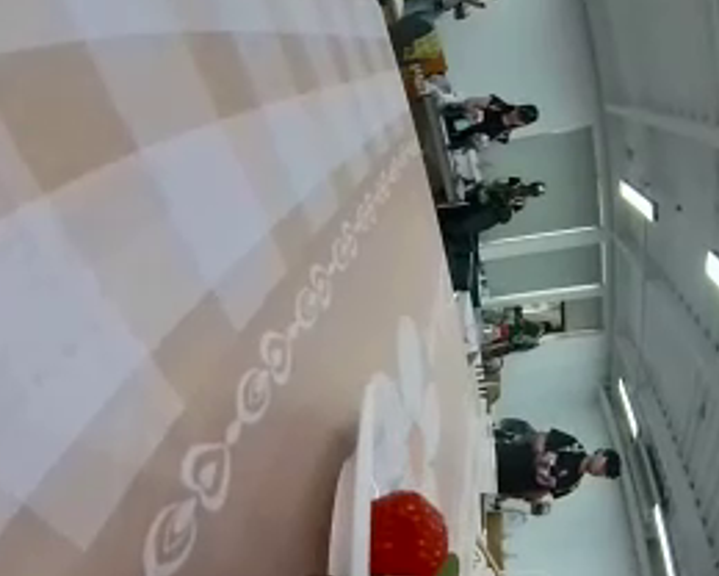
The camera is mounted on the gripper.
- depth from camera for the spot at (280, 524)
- 121 mm
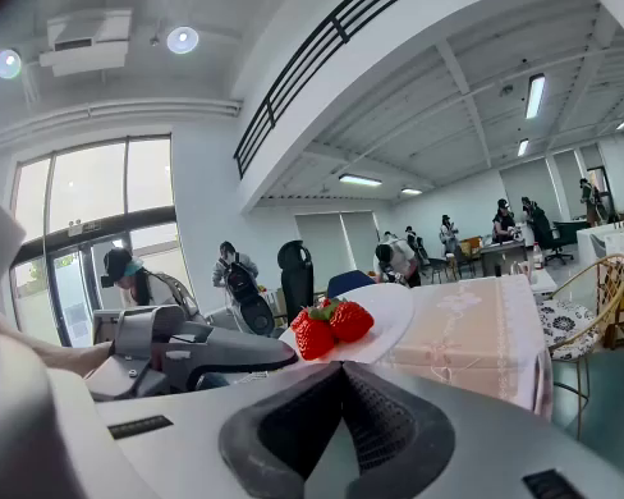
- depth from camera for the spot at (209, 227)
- 3446 mm
